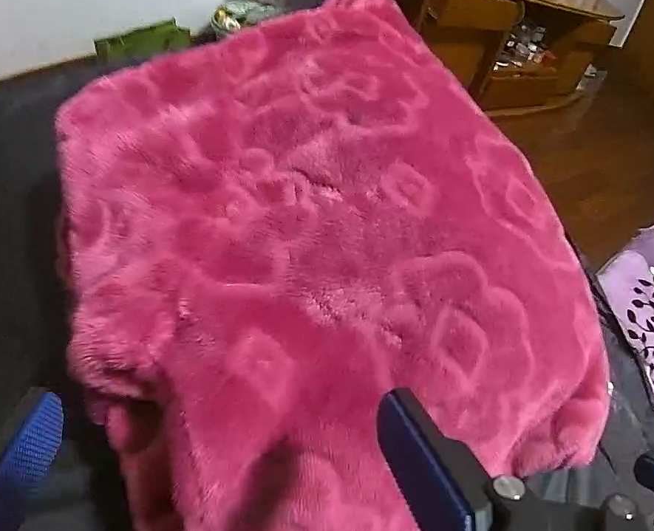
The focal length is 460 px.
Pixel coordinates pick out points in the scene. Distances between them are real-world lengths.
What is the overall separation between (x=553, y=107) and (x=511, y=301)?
2.377m

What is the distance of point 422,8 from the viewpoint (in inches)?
49.70

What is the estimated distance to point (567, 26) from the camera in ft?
5.703

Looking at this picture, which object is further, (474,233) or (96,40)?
(96,40)

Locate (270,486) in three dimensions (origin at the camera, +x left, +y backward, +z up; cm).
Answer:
(1.5, -12.8, -6.8)

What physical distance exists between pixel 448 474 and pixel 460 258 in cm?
10.3

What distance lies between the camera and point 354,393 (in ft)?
0.481

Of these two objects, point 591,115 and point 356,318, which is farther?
point 591,115

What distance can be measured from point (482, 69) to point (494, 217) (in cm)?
167.9

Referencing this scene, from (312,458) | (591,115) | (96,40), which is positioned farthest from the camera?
(591,115)

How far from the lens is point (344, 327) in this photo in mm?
158

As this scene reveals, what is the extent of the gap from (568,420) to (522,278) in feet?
0.206

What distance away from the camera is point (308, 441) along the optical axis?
0.136 m

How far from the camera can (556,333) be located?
0.166 m

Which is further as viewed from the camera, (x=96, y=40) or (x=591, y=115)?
(x=591, y=115)

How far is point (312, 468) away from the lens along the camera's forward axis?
131mm

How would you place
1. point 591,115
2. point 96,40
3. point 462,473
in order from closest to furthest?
point 462,473
point 96,40
point 591,115

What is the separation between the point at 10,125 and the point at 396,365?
15.25 inches

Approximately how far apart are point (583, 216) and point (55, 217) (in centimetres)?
184.7

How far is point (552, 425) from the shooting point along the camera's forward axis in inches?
6.38

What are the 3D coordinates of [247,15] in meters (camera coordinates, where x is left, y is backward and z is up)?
(0.219, -1.278, 0.799)

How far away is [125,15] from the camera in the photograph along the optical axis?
1.228 m

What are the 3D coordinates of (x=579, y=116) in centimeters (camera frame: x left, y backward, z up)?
(-143.9, -212.7, 78.9)
